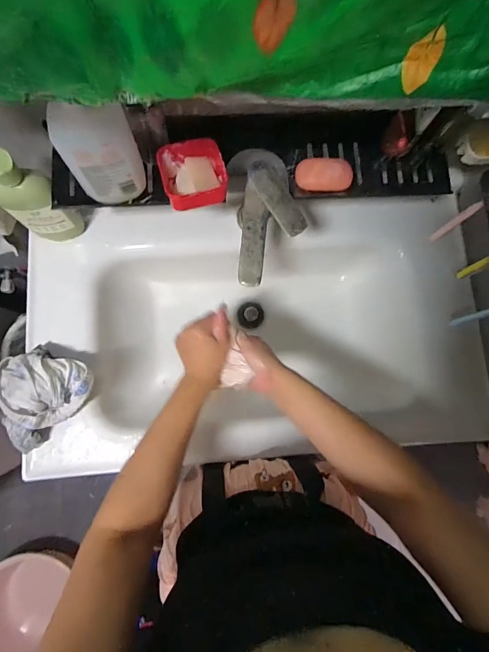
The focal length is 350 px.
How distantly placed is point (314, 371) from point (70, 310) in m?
0.521

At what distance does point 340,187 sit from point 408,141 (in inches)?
4.06

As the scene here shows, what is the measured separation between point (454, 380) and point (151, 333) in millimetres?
593

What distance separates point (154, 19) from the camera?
0.185m

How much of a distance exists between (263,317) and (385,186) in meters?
0.359

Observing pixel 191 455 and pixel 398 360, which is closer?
pixel 191 455

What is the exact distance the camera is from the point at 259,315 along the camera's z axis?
78.8cm

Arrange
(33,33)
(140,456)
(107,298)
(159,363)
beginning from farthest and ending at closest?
1. (159,363)
2. (107,298)
3. (140,456)
4. (33,33)

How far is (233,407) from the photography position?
712 millimetres

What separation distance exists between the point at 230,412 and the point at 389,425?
0.319 m

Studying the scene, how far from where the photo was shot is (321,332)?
77.8 cm

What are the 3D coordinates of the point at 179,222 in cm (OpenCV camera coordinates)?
(-13.9, -22.1, 74.7)

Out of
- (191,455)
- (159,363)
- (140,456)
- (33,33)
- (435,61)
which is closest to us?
(33,33)

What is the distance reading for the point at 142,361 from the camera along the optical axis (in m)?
0.708

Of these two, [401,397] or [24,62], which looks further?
[401,397]

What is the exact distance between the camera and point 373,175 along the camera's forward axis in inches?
21.73

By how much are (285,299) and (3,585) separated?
1.325 m

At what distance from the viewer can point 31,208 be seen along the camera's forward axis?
518mm

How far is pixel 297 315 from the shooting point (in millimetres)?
784

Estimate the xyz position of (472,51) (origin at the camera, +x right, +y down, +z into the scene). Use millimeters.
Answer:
(158, -190, 242)

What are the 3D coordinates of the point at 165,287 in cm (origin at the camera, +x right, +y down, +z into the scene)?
(-16.8, -8.2, 74.1)

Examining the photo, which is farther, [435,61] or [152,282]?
[152,282]

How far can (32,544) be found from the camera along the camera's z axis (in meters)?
1.406
